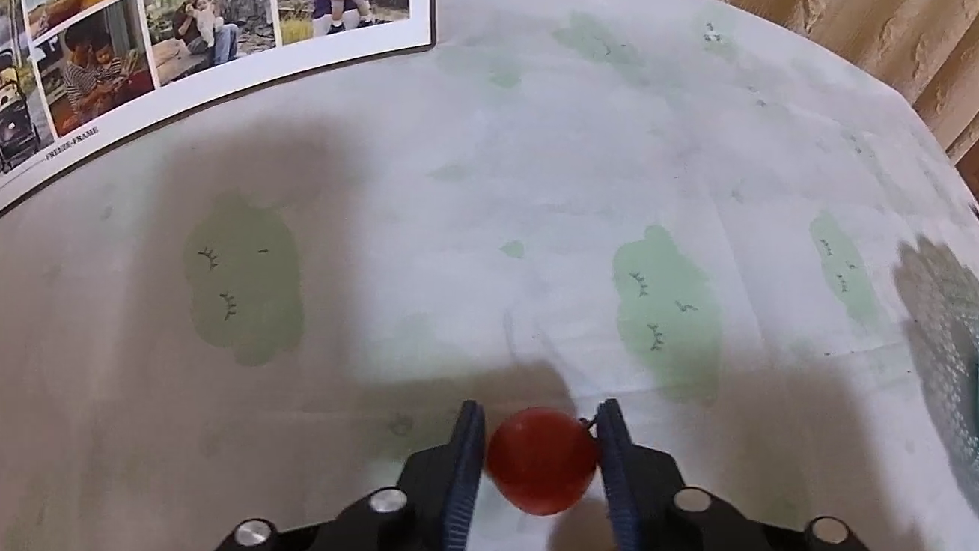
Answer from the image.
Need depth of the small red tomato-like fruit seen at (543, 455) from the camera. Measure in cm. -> 10.4cm
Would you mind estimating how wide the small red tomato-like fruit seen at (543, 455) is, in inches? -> 1.0in
